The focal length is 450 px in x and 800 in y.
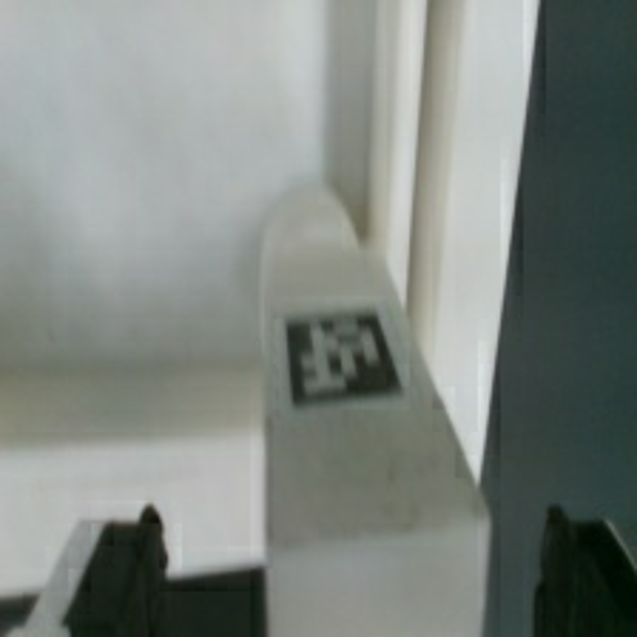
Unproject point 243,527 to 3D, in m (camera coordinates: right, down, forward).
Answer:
(-0.025, 0.037, 0.138)

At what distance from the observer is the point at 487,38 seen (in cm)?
11.6

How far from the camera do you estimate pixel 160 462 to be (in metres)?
0.131

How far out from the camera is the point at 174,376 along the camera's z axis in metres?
0.149

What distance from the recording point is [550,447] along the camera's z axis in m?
0.186

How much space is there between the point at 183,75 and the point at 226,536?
0.259 feet

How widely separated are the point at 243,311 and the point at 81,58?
63mm

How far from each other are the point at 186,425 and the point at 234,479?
1.7cm

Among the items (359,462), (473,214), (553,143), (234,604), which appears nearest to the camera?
(359,462)

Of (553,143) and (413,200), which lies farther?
(553,143)

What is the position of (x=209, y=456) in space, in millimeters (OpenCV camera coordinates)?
(-34, 24, 133)

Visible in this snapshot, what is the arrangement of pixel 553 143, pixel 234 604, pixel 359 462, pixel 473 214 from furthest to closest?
pixel 234 604, pixel 553 143, pixel 473 214, pixel 359 462

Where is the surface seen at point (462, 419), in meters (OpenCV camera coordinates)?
(0.044, 0.019, 0.142)

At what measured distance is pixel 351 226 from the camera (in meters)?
0.141

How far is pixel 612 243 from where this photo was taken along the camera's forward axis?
170 mm

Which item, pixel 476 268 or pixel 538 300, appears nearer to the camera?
pixel 476 268

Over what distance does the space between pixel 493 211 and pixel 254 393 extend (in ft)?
0.255

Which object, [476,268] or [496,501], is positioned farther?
[496,501]

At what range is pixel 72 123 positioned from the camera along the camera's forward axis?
0.132 m

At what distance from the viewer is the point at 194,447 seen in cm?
13.2

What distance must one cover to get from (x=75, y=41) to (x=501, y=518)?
18.3cm

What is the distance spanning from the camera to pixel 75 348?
146 millimetres

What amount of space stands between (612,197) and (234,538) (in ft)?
0.493
